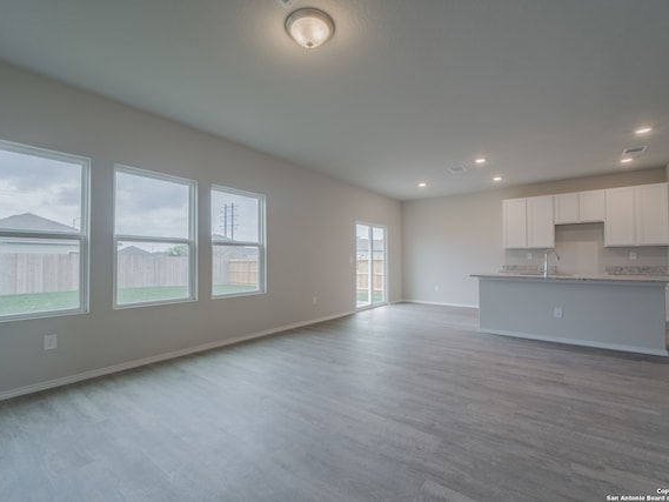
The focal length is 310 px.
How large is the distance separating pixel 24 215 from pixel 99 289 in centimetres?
89

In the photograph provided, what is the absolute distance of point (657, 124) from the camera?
3784 mm

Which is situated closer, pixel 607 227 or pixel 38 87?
pixel 38 87

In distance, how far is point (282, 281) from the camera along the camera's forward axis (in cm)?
512

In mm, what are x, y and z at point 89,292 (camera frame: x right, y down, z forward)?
(-2399, 403, 3050)

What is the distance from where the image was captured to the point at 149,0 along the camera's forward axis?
199 centimetres

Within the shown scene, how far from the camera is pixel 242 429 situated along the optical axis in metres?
2.16

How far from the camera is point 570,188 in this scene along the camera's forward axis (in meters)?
6.30

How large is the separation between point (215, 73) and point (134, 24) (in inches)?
26.9

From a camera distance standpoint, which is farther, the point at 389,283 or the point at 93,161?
the point at 389,283

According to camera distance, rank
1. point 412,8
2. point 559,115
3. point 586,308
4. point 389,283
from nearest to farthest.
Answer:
point 412,8
point 559,115
point 586,308
point 389,283

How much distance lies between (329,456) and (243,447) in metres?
0.54

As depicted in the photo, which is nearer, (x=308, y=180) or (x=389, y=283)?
(x=308, y=180)

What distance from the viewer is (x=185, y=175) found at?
385 centimetres

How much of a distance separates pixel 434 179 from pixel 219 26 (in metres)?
5.00

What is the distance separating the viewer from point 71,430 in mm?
2125

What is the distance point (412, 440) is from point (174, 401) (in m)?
1.88

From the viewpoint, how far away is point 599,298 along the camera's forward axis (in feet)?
13.8

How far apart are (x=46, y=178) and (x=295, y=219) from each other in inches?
126

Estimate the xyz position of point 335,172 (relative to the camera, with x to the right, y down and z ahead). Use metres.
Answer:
(0.01, -1.47, 5.86)

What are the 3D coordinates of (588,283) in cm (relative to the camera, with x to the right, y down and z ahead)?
(340, 44, 427)

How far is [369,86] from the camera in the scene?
117 inches

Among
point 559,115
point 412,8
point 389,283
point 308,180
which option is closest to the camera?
point 412,8
